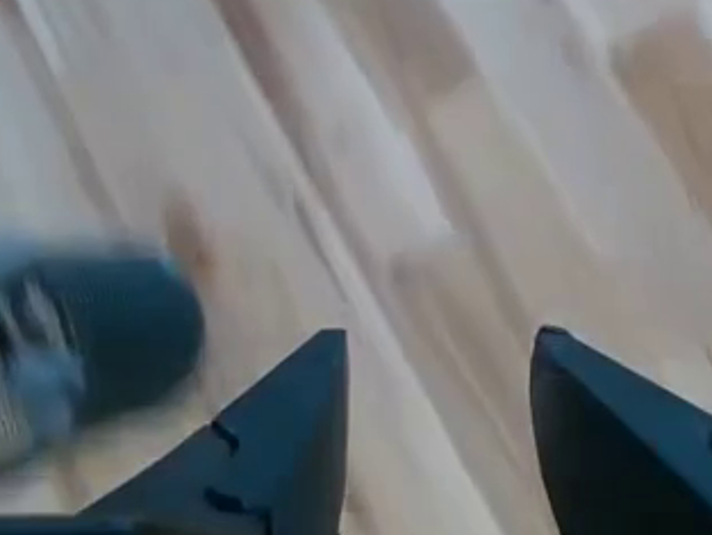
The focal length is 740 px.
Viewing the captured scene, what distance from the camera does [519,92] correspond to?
29.7 centimetres

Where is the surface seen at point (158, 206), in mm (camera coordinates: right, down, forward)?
(-91, -29, 343)

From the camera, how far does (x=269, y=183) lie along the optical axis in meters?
0.33

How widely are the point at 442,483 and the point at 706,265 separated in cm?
13.6

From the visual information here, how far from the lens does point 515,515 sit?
11.73 inches

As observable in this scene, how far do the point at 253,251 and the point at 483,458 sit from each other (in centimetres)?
13.2

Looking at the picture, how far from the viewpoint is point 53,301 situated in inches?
9.69

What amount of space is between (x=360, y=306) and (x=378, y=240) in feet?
0.10

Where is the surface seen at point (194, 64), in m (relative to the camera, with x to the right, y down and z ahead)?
(-0.074, -0.094, 0.338)

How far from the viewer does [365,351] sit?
31.5 cm

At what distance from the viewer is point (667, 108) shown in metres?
0.28

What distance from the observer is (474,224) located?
0.30m

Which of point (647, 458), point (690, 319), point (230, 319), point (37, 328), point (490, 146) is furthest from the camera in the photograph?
point (230, 319)

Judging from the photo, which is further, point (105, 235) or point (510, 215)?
point (105, 235)

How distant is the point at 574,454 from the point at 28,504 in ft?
1.12

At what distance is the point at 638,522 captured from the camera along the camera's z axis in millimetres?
73

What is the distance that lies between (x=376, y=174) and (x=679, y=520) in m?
0.26

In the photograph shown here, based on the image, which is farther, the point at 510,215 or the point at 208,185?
the point at 208,185

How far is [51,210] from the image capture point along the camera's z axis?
359 millimetres

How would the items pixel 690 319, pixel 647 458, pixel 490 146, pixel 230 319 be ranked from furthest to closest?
1. pixel 230 319
2. pixel 490 146
3. pixel 690 319
4. pixel 647 458

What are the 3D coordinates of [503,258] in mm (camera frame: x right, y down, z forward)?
(60, -4, 299)

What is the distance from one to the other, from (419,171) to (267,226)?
7.2 cm

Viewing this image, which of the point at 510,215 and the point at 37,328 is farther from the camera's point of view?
the point at 510,215
